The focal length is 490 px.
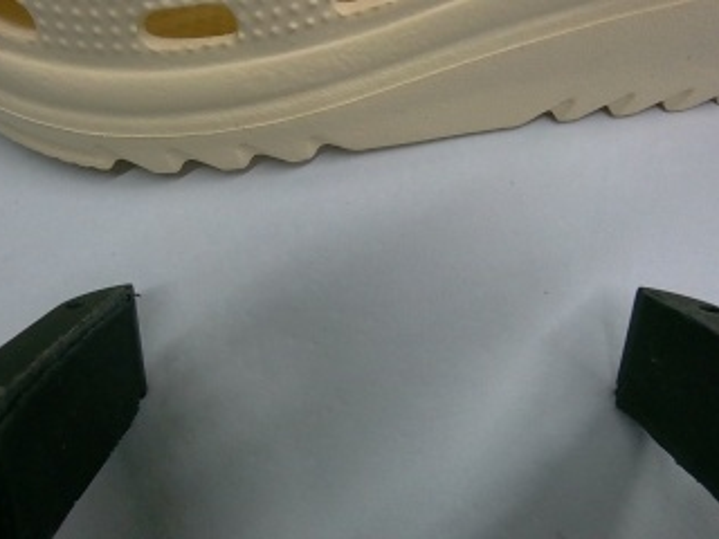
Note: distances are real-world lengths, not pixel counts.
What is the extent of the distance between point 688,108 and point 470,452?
0.11 metres

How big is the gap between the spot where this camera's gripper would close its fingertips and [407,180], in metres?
0.03

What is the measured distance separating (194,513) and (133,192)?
7.4 cm

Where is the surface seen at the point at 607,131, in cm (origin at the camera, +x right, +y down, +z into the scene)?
(6.5, -3.6, 13.0)

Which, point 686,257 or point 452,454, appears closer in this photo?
point 452,454

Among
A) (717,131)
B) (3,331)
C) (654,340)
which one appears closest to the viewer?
(654,340)

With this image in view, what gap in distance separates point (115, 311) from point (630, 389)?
0.09 m

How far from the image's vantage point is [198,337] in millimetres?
101

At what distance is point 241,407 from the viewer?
9.6cm

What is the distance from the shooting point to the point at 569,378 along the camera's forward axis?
10.1 cm

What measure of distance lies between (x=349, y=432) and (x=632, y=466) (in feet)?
0.18

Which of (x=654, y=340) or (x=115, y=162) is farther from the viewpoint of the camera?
(x=115, y=162)

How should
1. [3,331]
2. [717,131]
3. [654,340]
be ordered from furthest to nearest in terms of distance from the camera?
1. [717,131]
2. [3,331]
3. [654,340]

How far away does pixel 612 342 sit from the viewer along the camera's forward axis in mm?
105

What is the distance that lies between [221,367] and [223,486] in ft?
0.07

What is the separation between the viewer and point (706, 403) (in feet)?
0.24

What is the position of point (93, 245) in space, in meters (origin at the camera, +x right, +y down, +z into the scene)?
(-0.062, -0.005, 0.109)

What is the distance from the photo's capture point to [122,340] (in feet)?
0.25

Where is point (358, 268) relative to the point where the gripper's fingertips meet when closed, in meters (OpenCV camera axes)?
(-0.005, -0.007, -0.003)

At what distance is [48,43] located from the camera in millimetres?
89

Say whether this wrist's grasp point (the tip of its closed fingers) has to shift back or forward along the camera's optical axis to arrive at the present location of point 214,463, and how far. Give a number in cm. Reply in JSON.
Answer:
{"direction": "back", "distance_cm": 2.2}

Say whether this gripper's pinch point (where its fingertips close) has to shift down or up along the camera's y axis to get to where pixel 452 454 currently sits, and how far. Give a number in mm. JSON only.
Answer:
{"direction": "down", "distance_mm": 29}

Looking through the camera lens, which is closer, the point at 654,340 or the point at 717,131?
the point at 654,340

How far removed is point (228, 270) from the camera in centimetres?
10.8

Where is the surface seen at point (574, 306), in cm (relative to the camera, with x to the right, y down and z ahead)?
(4.7, 0.8, 10.8)

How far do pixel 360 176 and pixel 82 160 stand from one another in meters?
0.07

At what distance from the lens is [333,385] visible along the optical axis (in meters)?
0.10
